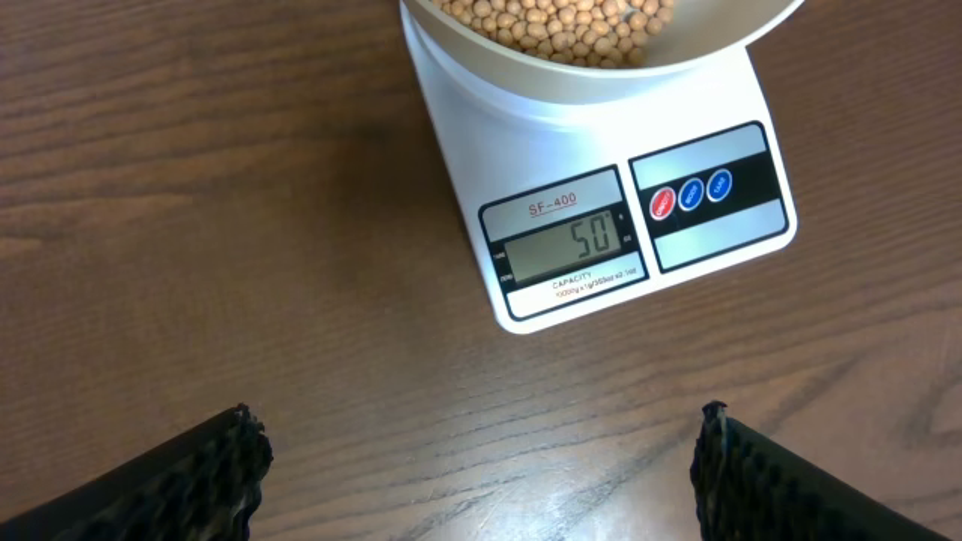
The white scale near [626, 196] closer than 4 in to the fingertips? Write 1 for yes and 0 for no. 0
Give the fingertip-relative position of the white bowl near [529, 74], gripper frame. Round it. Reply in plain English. 1 in right, 2 in up and 4 in forward from the fingertips.
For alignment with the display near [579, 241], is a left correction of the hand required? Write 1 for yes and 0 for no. 0
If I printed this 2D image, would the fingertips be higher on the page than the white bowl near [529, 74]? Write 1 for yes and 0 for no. 0.
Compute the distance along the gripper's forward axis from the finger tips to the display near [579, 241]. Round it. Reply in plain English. 5 in ahead.
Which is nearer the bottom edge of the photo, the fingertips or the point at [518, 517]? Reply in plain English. The point at [518, 517] is nearer the bottom of the photo than the fingertips.
